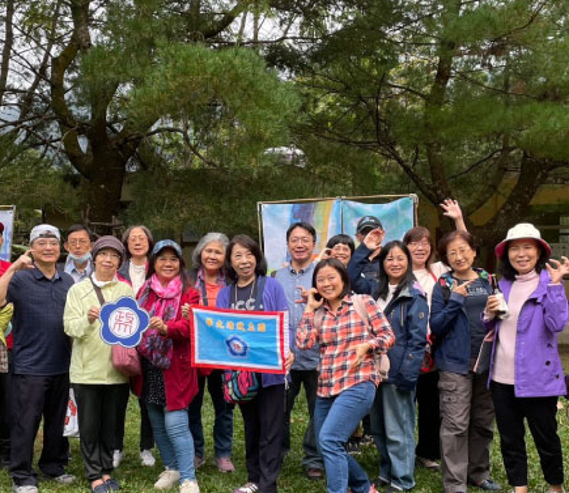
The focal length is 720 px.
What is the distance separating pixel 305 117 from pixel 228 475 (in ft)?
18.5

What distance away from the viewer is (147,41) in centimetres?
703

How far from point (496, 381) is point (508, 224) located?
722 centimetres

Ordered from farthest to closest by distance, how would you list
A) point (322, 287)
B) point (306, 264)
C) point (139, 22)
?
point (139, 22) > point (306, 264) > point (322, 287)

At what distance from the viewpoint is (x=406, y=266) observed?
175 inches

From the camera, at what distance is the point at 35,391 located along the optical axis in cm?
436

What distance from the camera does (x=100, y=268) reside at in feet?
14.4

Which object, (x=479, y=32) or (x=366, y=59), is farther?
(x=366, y=59)

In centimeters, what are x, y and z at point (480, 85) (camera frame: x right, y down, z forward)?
(244, -200, 898)

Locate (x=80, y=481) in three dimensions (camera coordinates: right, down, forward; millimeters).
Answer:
(-1319, 1522, 4629)

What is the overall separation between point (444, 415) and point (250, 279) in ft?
4.69

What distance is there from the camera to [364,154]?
32.3ft

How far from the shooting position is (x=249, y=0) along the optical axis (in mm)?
6363

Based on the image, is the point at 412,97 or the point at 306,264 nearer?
the point at 306,264

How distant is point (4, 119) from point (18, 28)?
1145 millimetres

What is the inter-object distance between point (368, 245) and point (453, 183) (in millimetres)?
6707

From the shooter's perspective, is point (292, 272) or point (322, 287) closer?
point (322, 287)

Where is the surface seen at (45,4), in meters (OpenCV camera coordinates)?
(-2.63, -2.66, 7.91)

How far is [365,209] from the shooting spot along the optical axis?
706 cm

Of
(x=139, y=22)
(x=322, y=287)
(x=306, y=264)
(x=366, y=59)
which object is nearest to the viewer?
(x=322, y=287)

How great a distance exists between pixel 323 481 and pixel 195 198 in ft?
13.9

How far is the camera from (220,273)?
479cm

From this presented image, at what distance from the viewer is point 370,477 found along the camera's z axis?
477cm
